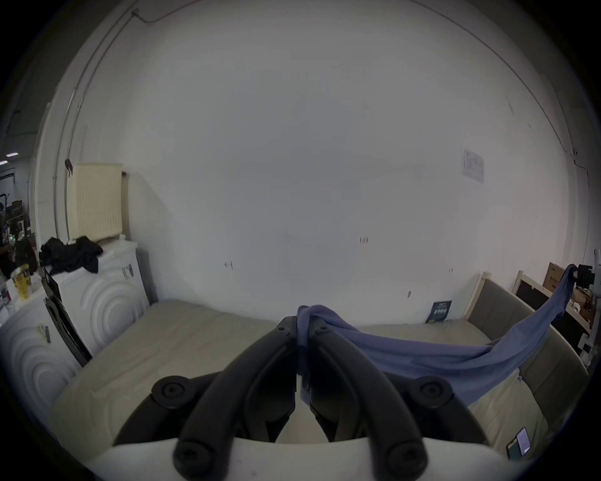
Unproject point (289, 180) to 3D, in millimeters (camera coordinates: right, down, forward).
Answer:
(-49, -263, 746)

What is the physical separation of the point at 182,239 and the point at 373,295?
3.531 ft

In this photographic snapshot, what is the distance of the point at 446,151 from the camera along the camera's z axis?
641mm

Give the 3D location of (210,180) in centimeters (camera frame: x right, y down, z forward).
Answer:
(-43.7, -29.7, 76.2)

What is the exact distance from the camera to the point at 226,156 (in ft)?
2.397

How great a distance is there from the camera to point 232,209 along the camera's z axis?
0.791 m

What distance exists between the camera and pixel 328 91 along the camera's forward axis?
24.67 inches

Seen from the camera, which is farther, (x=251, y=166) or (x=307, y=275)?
(x=307, y=275)

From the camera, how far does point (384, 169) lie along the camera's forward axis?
0.703m

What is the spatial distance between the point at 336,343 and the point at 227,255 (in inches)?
34.09

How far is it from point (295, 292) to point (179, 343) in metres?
0.614

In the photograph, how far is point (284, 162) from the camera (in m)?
0.726

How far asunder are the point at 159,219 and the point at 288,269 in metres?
0.820

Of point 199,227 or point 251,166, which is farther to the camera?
point 199,227

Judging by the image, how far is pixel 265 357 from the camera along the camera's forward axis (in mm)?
66

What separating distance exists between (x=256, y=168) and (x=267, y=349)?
2.583 ft

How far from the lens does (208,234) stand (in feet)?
2.720

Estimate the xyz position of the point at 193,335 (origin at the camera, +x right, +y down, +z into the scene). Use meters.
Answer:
(-0.487, 0.430, 0.643)

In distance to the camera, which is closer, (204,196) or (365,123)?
(365,123)

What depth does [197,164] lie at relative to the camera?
745 millimetres

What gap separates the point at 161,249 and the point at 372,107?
1.385 meters
